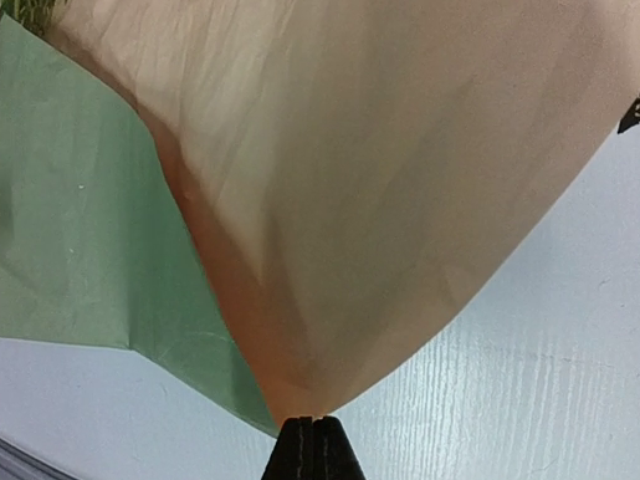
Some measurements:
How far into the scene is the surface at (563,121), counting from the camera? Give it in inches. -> 6.0 inches
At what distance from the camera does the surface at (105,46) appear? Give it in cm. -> 22.0 centimeters
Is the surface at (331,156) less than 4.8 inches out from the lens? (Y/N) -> N
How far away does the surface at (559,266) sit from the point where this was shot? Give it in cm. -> 16.7 centimeters
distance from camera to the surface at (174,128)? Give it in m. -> 0.210 meters
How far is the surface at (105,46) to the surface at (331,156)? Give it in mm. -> 163 millimeters
